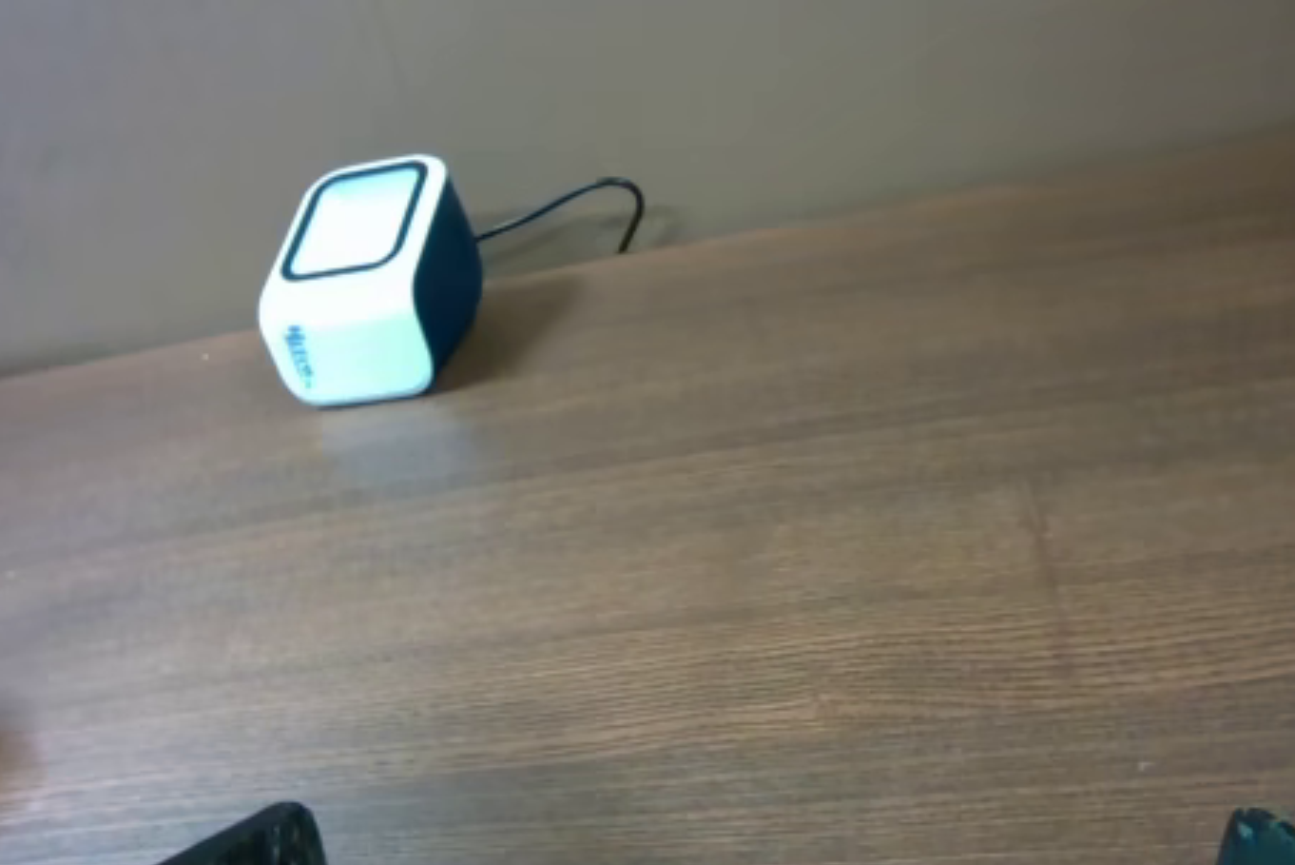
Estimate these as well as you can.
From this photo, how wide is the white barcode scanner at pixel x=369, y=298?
0.114 metres.
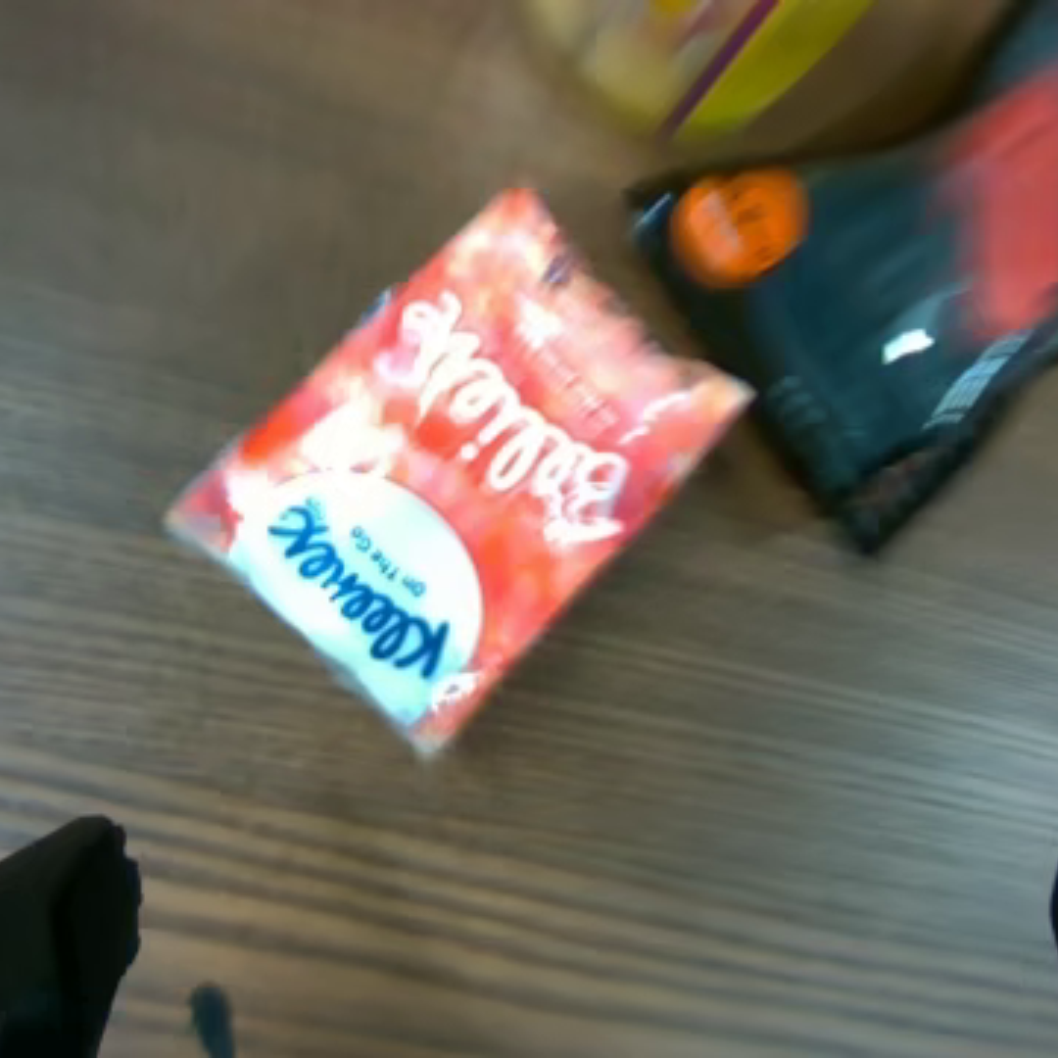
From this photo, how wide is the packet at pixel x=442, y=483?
0.066 metres.
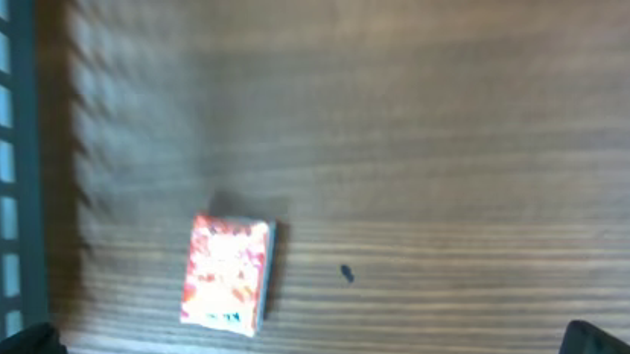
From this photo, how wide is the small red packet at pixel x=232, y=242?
0.051 metres.
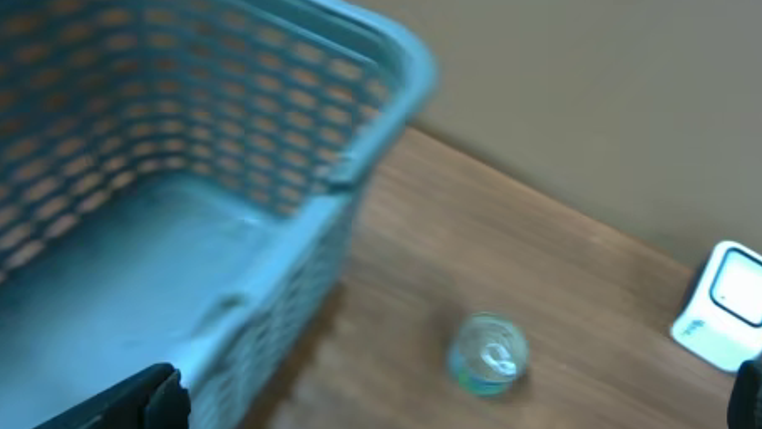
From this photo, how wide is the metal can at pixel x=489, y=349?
0.078 metres.
